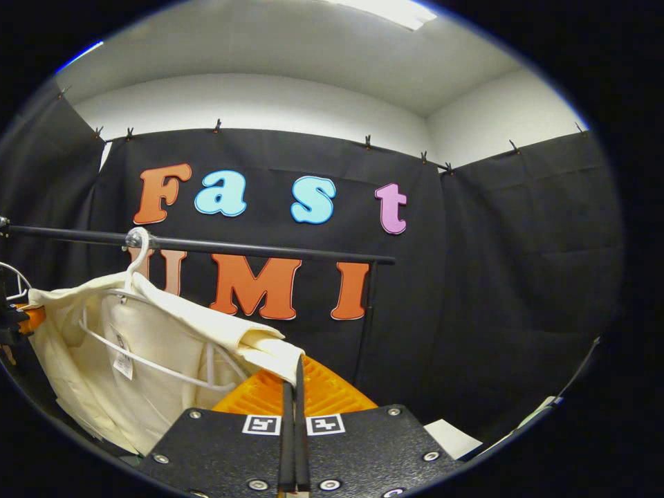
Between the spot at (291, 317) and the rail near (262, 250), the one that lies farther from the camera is the spot at (291, 317).
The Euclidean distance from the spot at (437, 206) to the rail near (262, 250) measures 121.4 cm.
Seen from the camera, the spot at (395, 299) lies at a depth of 107.0 cm.
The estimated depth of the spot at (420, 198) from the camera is 119.3 cm.
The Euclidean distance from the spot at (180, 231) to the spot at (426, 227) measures 127.7 cm.
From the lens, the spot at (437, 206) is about 123.2 cm away.
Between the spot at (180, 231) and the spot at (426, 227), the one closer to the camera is the spot at (180, 231).
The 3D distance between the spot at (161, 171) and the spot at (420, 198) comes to 145.2 cm.
